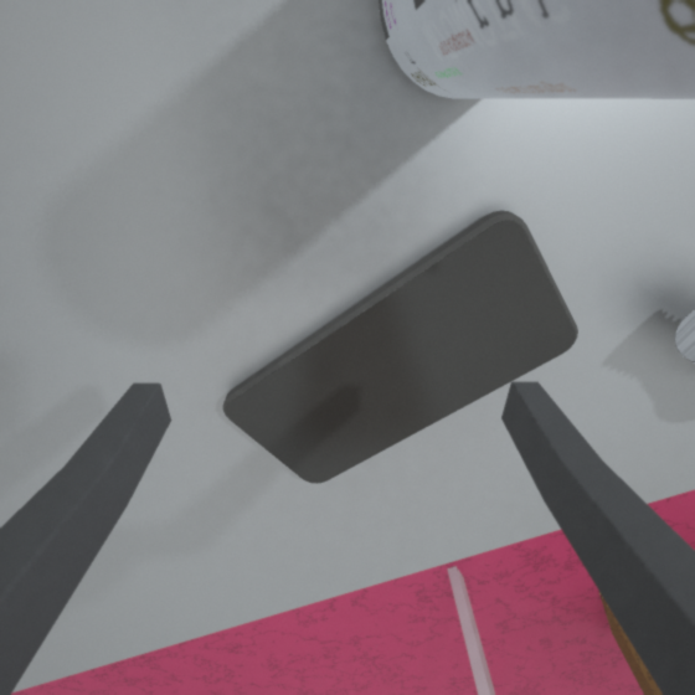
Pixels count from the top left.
Q: Depth to the phone at (410, 353), please. Measure in millimetres.
A: 174 mm.
Q: the spot at pixel (247, 397) or the spot at pixel (405, 156) nearer to camera
A: The spot at pixel (405, 156).
Q: closer one? the spot at pixel (85, 336) / the spot at pixel (176, 629)
A: The spot at pixel (85, 336).
Q: How far back from the lens is the spot at pixel (406, 163) (millimetres)?
A: 141 mm.
Q: Camera distance of the spot at pixel (153, 232) (millimetres)?
A: 151 mm.
Q: What distance separates the spot at pixel (642, 159) from the camera (millimetres)?
A: 143 mm.
